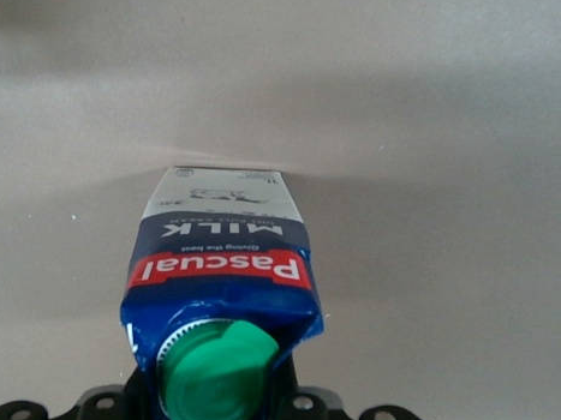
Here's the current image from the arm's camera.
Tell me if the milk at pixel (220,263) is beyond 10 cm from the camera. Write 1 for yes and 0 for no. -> 1
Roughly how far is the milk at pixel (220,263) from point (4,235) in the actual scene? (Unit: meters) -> Roughly 0.230 m.
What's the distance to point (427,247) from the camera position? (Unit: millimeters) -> Roughly 344 mm.
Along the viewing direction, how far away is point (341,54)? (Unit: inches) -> Roughly 11.8 in.
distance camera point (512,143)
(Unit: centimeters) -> Roughly 32.8 cm.
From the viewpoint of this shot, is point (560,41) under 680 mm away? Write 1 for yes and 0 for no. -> 1
